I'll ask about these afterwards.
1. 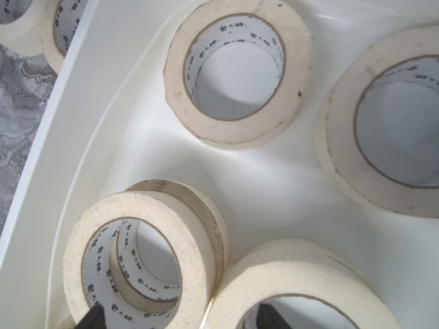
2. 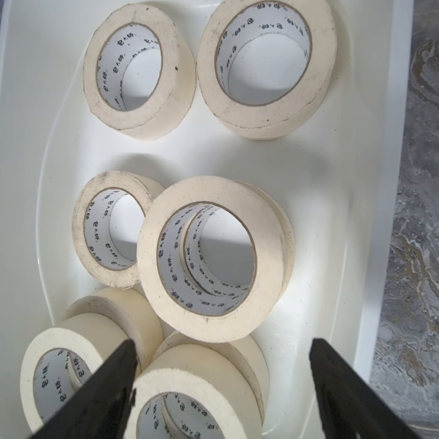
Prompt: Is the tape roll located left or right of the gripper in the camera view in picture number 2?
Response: left

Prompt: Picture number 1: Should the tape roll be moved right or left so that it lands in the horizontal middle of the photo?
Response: left

